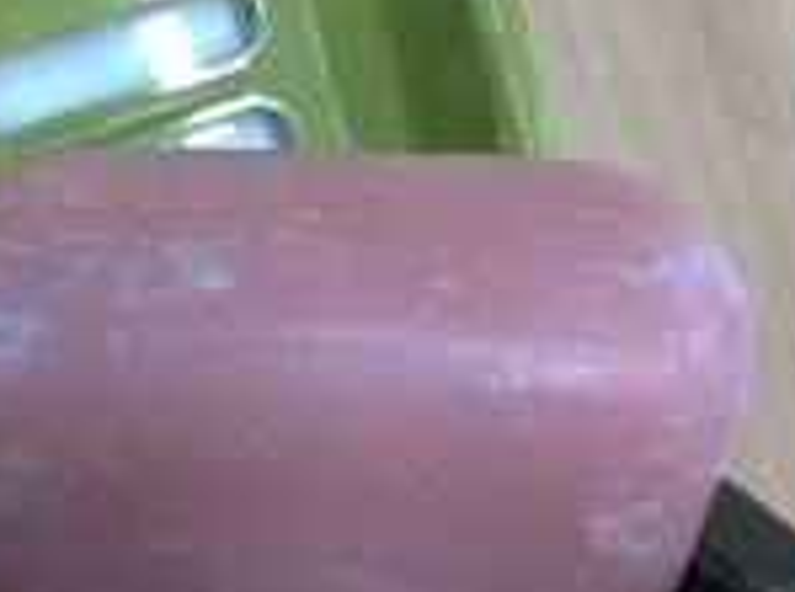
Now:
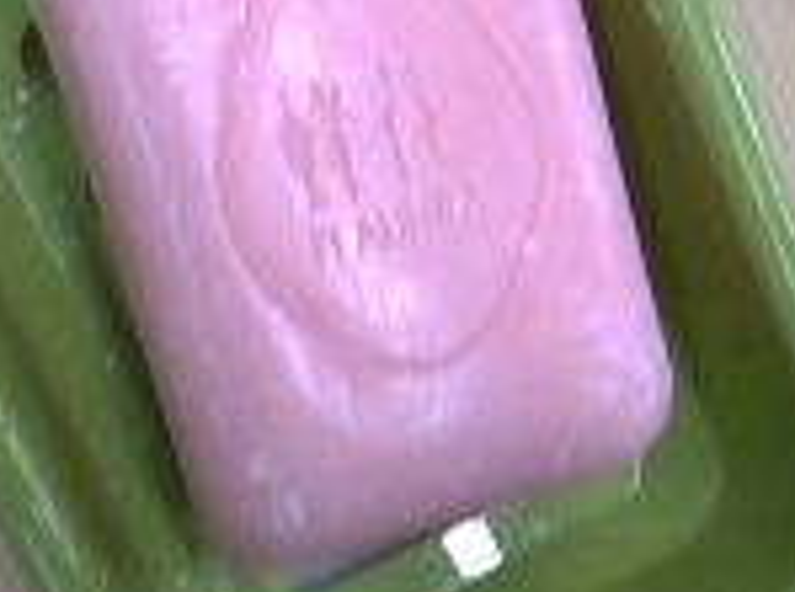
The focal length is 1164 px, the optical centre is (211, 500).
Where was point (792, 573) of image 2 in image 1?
out of view
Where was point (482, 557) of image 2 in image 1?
out of view
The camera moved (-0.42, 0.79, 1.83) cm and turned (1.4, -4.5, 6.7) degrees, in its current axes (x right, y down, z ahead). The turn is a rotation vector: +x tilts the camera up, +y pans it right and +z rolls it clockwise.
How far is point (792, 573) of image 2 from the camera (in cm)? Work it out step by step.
In image 1: out of view, so can't triangulate
Depth by eye ≈ 13.1 cm
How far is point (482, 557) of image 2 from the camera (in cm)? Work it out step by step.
In image 1: out of view, so can't triangulate
Depth by eye ≈ 15.0 cm
